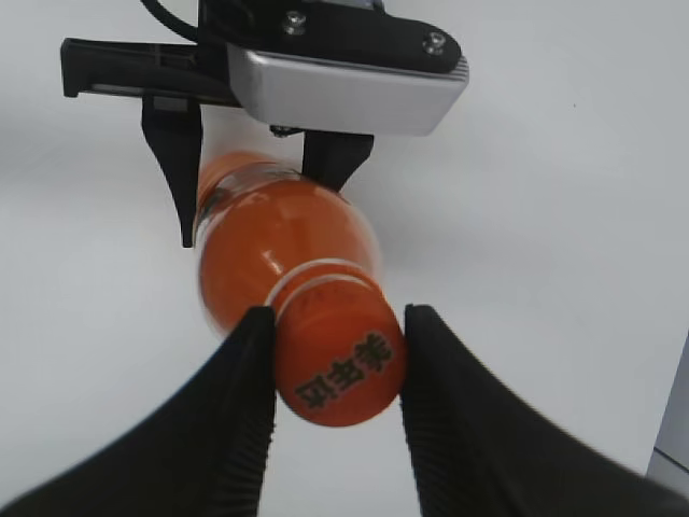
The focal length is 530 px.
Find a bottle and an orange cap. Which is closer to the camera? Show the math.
Bottle: pixel (283, 245), depth ≈ 14.6 cm
Orange cap: pixel (340, 349), depth ≈ 10.6 cm
Comparison: 10.6 < 14.6
Answer: orange cap
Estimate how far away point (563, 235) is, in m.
0.405
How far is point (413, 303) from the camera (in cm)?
38.1
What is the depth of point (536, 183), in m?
0.392
